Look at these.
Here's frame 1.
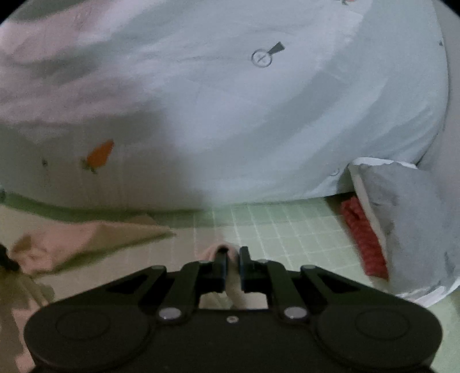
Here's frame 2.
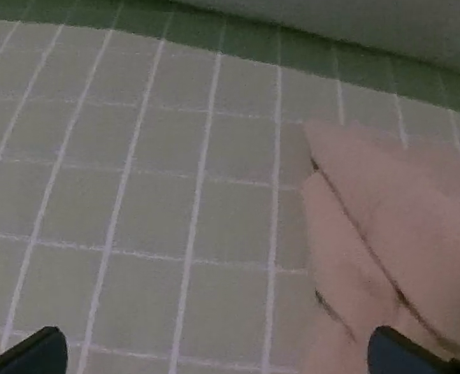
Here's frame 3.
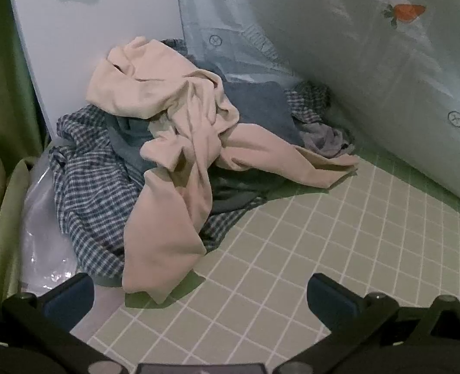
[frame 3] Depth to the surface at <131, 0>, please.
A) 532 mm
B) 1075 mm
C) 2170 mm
A
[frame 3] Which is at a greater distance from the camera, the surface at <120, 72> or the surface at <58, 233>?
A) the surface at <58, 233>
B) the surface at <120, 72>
B
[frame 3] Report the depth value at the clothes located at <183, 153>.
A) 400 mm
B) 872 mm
A
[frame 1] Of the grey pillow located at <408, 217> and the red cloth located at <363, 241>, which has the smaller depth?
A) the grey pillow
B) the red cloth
A
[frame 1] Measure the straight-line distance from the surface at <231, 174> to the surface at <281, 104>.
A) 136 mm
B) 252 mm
A
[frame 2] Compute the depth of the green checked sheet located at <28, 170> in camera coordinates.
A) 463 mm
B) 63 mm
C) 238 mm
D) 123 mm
C
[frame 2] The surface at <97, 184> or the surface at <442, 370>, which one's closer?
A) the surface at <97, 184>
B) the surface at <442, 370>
B
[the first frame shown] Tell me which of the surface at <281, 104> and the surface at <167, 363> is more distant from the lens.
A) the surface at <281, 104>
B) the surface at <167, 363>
A
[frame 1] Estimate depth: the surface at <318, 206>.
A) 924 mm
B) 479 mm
B
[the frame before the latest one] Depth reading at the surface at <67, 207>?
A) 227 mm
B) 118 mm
A
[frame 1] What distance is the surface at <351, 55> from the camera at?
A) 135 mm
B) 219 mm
B
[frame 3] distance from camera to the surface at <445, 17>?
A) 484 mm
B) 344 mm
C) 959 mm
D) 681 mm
B
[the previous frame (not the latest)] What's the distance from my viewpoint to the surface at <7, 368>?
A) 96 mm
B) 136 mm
A
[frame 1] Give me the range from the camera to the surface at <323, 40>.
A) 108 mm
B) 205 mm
B
